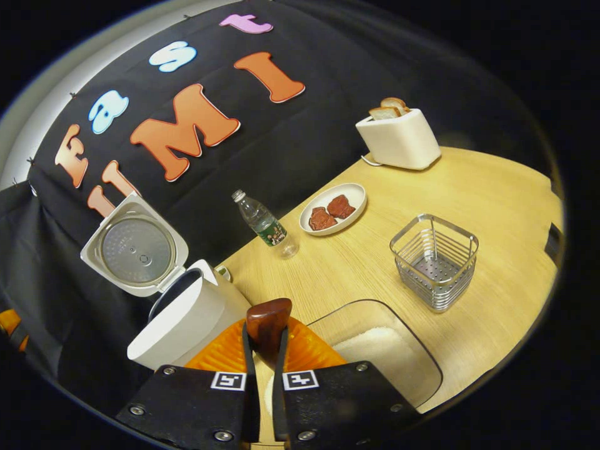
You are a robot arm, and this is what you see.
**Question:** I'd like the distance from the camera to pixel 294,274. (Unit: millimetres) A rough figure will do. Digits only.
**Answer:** 446

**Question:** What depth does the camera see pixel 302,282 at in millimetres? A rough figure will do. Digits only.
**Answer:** 407

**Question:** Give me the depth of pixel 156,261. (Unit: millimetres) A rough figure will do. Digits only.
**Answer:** 397

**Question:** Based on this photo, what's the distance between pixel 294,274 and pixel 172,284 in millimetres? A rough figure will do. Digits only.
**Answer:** 306

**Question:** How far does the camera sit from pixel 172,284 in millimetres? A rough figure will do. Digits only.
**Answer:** 402

